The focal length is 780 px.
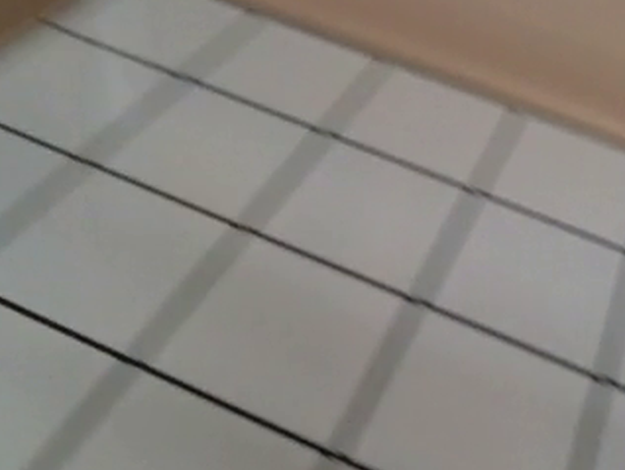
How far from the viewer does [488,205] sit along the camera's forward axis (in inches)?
17.77

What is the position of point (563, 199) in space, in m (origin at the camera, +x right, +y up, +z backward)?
(0.152, 0.022, -0.461)

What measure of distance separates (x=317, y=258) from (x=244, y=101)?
0.141 m

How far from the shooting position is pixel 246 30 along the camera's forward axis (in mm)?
562

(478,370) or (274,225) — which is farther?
(274,225)

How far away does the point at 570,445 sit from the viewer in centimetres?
33.7

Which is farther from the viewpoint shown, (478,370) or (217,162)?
(217,162)

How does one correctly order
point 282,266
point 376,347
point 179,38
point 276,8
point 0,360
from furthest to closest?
point 276,8, point 179,38, point 282,266, point 376,347, point 0,360

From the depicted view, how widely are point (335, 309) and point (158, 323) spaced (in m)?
0.084

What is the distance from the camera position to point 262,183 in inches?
17.55

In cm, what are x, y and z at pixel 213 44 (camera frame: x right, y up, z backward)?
(-6.6, 12.8, -54.5)

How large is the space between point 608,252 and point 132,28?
0.346 metres

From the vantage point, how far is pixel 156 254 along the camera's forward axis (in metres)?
0.399

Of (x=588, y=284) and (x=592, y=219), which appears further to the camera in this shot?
(x=592, y=219)

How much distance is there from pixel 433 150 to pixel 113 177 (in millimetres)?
190

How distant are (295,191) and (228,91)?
0.331ft

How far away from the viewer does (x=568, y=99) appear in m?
0.532

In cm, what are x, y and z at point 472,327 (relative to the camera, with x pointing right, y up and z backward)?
(8.0, -4.6, -38.3)

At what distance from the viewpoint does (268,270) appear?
1.307 ft

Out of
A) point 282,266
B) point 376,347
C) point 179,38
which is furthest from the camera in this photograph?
point 179,38

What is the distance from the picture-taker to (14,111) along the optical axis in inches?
18.54

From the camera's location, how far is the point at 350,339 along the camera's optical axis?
37.1cm

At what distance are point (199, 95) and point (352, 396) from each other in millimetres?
237
